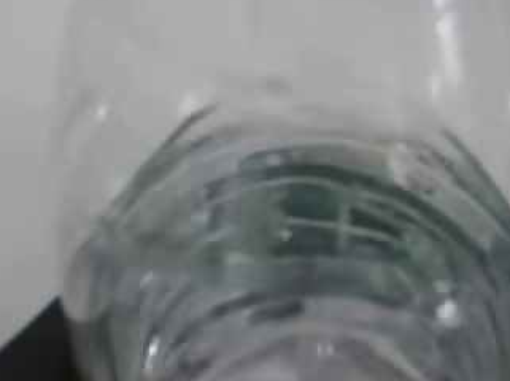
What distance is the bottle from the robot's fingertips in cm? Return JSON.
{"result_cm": 21.8}

